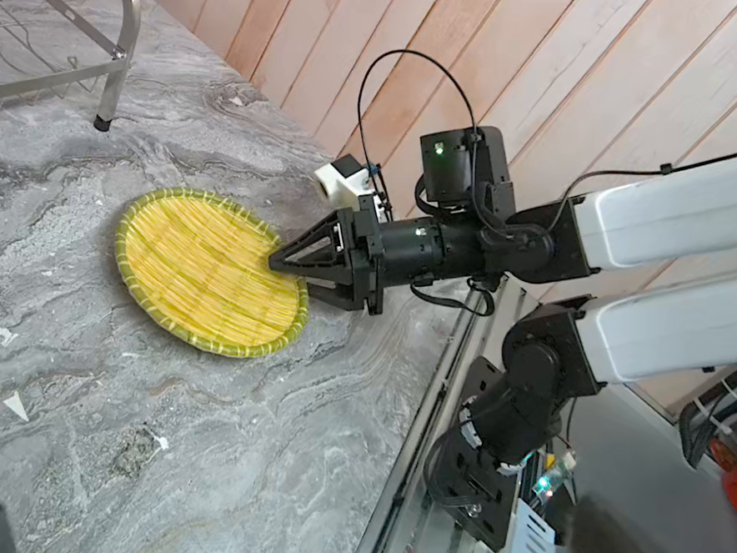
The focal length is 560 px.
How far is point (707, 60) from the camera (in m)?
0.637
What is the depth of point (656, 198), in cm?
39.3
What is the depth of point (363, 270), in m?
0.480
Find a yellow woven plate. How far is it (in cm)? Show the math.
Pixel: (193, 243)
Edges: (124, 214), (300, 332)
Size in the image = sqrt((300 - 124)^2 + (332 - 214)^2) = 212 px
Real size: about 17.7 cm
Distance = focal length * real size / size in the image = 560 * 17.7 / 212 = 46.8 cm
